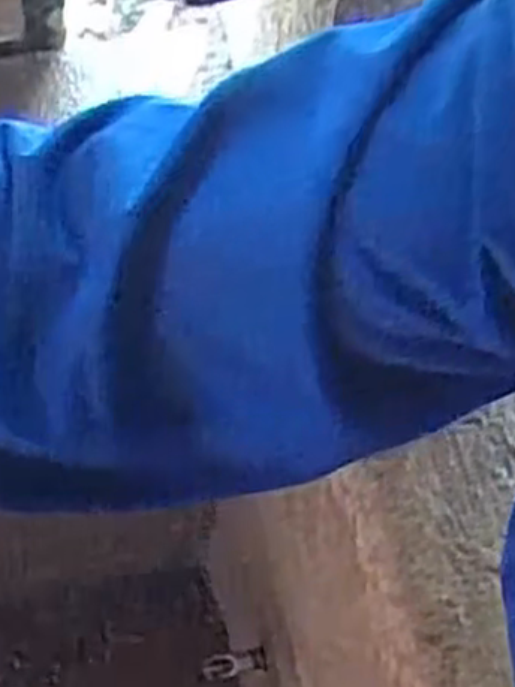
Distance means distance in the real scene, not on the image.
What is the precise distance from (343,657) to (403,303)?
455 millimetres

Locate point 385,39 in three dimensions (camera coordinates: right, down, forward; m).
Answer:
(0.031, -0.073, 0.284)

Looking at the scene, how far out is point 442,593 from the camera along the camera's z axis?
0.566 m

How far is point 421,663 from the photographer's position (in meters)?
0.553

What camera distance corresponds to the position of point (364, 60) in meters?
0.286

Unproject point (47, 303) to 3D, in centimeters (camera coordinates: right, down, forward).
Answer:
(-6.1, -1.2, 32.1)

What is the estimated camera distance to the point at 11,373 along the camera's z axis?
1.088 ft

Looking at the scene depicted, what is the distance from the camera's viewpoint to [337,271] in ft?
0.932

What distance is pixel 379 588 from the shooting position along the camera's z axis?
589mm

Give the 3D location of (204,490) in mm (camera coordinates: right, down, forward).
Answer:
(-18, 50, 367)

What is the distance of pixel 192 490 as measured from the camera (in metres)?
0.367

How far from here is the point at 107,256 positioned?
31.1 cm

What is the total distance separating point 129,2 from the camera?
2.048 m
